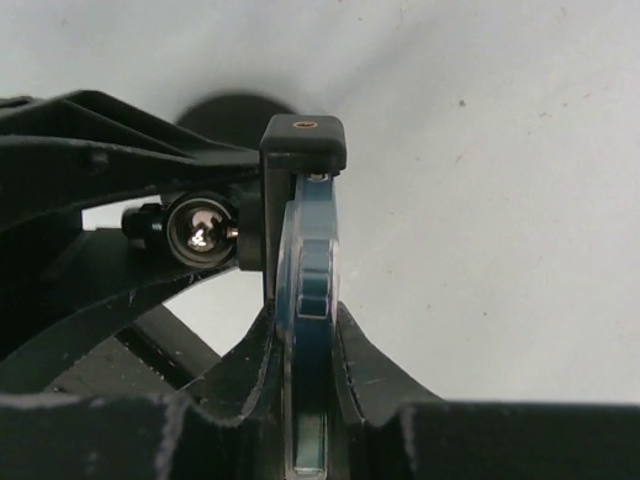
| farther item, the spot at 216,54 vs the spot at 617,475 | The spot at 216,54. |
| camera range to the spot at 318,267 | 11 centimeters. |
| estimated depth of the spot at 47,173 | 14 centimeters. |
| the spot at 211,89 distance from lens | 32 centimeters. |
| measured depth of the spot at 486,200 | 34 centimeters. |
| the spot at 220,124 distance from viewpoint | 33 centimeters. |
